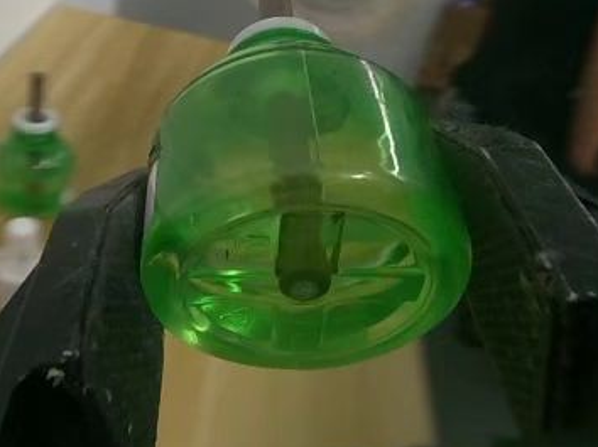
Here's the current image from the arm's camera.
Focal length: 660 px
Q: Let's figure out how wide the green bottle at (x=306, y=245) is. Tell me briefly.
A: The estimated width of the green bottle at (x=306, y=245) is 3.7 centimeters.
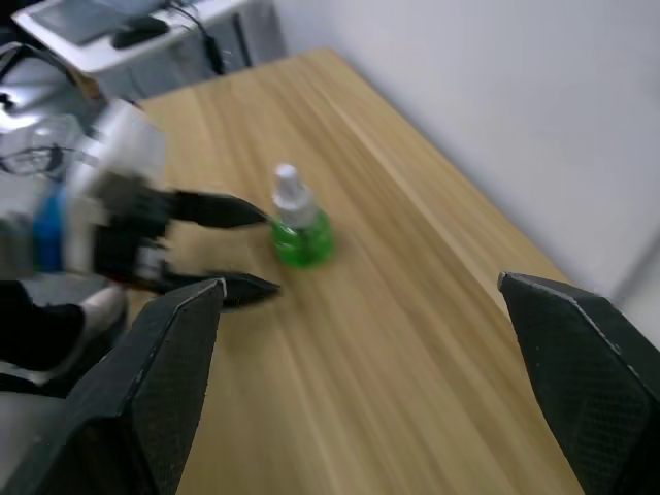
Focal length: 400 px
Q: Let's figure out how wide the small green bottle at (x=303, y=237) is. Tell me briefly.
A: The estimated width of the small green bottle at (x=303, y=237) is 3.7 centimeters.
